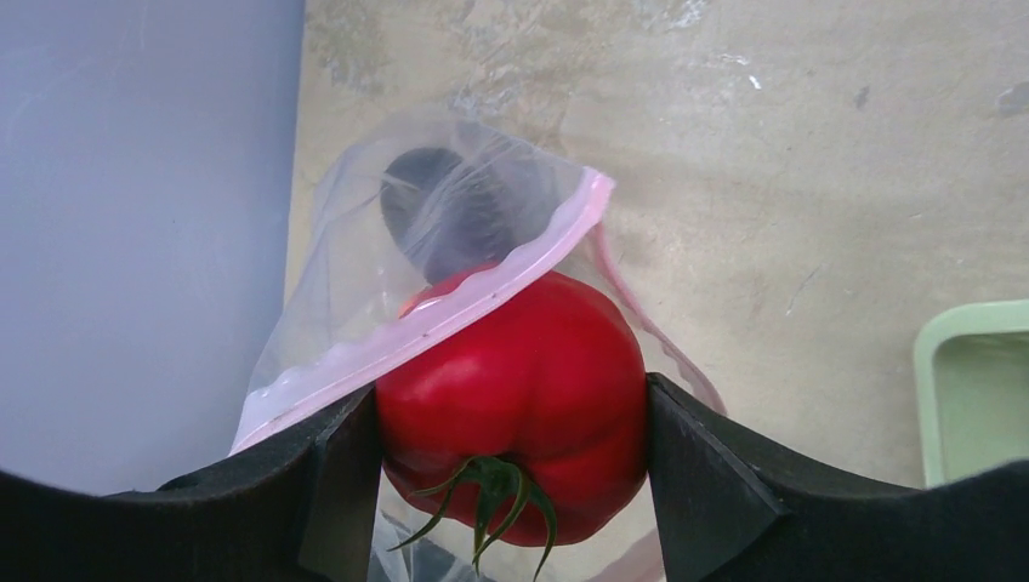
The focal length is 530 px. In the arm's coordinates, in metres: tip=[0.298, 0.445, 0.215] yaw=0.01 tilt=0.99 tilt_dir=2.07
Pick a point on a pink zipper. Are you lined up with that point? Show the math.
Pink zipper: pixel (449, 319)
Spot straight below the gripper: (517, 391)
Gap right in the picture ≈ 0.009 m, after correcting for the viewing angle (in raw pixels, the point is left of the landing spot)
Gap up in the picture ≈ 0.022 m
Picture right, in the arm's axes = (cos(yaw), sin(yaw)) = (cos(0.01), sin(0.01)) = (1.000, 0.010)
Picture up, in the arm's axes = (-sin(yaw), cos(yaw)) = (-0.010, 1.000)
Move = gap right * picture right + gap up * picture up = 0.009 * (1.000, 0.010) + 0.022 * (-0.010, 1.000) = (0.009, 0.022) m
New position = tip + move = (0.298, 0.445) + (0.009, 0.022) = (0.307, 0.467) m
Length of the move = sqrt(0.009^2 + 0.022^2) = 0.024 m
Lined up (within 0.02 m)? 0.024 >= 0.02, so no
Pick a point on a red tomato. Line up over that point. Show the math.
Red tomato: pixel (515, 377)
Spot straight below the gripper: (517, 391)
Gap right in the picture ≈ 0.022 m
Gap up in the picture ≈ 0.010 m
Picture right, in the arm's axes = (cos(yaw), sin(yaw)) = (cos(0.01), sin(0.01)) = (1.000, 0.010)
Picture up, in the arm's axes = (-sin(yaw), cos(yaw)) = (-0.010, 1.000)
Move = gap right * picture right + gap up * picture up = 0.022 * (1.000, 0.010) + 0.010 * (-0.010, 1.000) = (0.022, 0.010) m
New position = tip + move = (0.298, 0.445) + (0.022, 0.010) = (0.320, 0.455) m
Length of the move = sqrt(0.022^2 + 0.010^2) = 0.024 m
Lined up before moving (within 0.02 m)? 0.024 >= 0.02, so no
